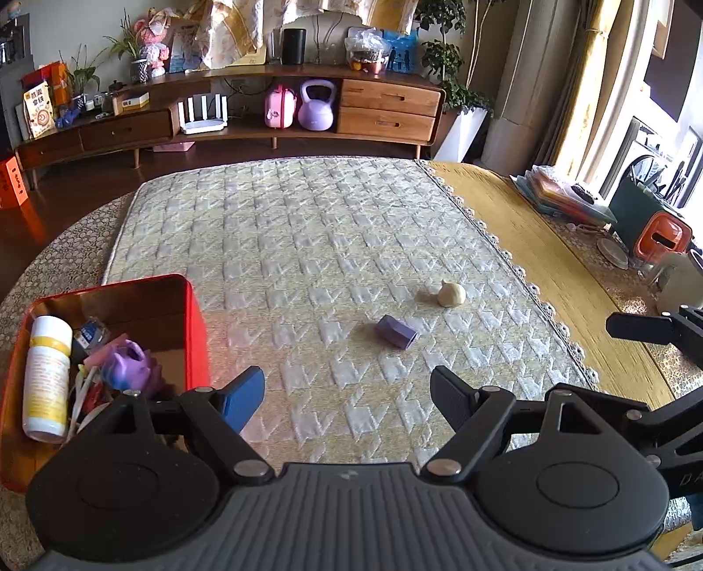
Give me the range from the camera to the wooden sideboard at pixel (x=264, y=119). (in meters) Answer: 1.440 meters
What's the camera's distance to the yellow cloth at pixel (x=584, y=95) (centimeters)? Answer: 108.3 centimeters
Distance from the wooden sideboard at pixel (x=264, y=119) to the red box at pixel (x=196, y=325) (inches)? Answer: 59.8 inches
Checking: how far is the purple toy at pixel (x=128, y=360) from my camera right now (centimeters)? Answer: 19.6 centimeters
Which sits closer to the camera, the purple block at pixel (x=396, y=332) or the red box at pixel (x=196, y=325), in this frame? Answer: the red box
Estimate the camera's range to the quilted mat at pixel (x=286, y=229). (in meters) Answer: 0.407 meters
